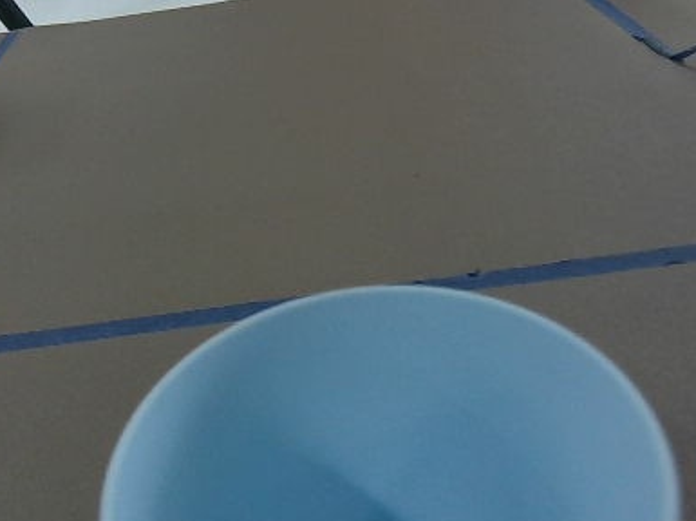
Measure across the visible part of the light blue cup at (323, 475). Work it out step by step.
Physical span ≈ 8.6 cm
Edges: (107, 475), (675, 475)
Apparent span = 675 − 107 = 568 px
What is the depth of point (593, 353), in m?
0.138
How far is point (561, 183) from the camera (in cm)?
33.8
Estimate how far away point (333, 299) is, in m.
0.155
